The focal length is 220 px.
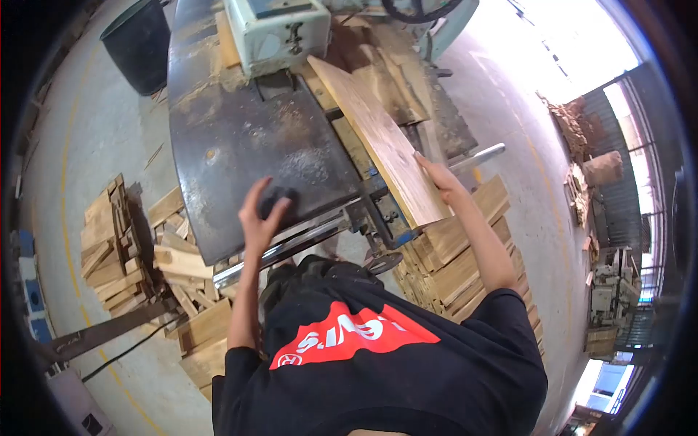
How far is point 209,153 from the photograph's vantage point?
50.7cm

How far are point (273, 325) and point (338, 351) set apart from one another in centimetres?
19.3

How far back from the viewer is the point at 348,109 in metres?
0.405

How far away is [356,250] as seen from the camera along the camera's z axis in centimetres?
144.1

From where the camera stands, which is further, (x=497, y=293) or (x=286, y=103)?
(x=286, y=103)

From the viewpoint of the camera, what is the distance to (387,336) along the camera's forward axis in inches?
9.86

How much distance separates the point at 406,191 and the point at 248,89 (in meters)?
0.575

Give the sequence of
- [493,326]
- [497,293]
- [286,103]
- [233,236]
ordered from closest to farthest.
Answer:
[493,326]
[497,293]
[233,236]
[286,103]

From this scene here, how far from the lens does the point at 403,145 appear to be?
489 mm

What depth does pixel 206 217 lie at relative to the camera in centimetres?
49.1

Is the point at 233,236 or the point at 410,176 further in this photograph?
the point at 233,236

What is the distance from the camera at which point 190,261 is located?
1.097 m

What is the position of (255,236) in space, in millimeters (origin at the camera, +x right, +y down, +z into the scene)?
(-184, 29, 419)

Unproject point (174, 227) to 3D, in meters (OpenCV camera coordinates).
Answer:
(-1.137, 0.030, 1.140)

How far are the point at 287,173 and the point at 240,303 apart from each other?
0.339 m

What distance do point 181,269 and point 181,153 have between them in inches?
36.43

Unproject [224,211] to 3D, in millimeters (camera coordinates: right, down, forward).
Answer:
(-311, -29, 504)

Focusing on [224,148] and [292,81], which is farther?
[292,81]

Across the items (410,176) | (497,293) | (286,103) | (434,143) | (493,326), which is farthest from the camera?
(434,143)

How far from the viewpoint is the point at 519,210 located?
187.7 cm

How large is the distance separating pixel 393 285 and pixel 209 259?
1.149m

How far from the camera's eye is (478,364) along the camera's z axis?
0.559ft

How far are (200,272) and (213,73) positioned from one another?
106.4cm
